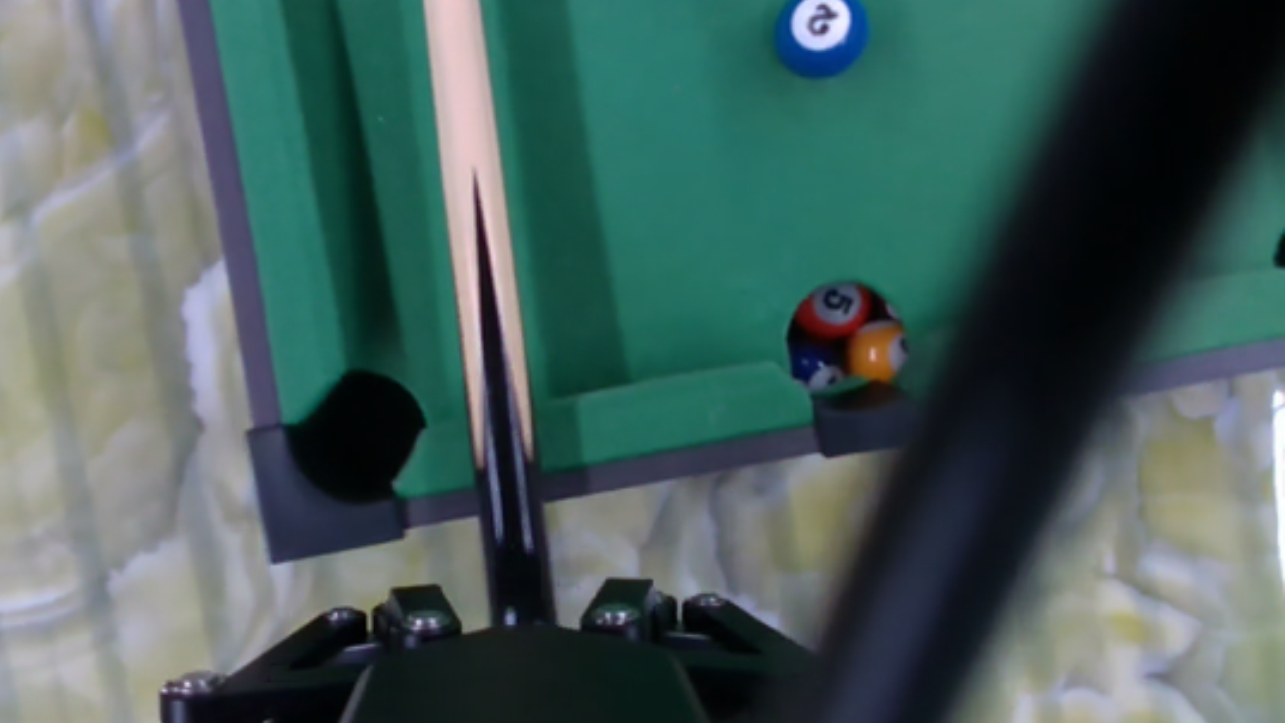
> If the picture loses rows of pixels from its bottom, does the cue at (496, 369) outlast the blue ball at (824, 25)?
no
> Measuring each object's horizontal distance from the right edge of the image, which is farther, the blue ball at (824, 25) or the black corner pocket at (357, 436)?
the black corner pocket
> Which side edge, right or left, would the black corner pocket at (357, 436) leave the frame through if it took the longest horizontal path out?
right
> Which sits closer to the frame's right border: the blue ball at (824, 25) or the cue at (496, 369)?
the blue ball
